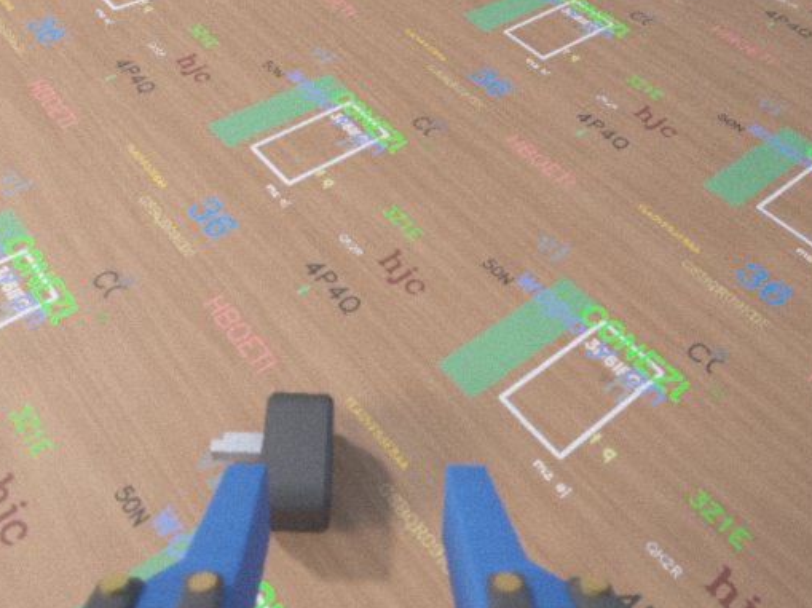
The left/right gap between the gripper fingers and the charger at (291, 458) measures 2 cm left.
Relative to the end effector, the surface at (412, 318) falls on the right.
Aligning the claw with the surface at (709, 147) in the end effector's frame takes 19 cm right and 7 cm up.
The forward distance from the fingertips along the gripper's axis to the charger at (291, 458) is 5 cm.
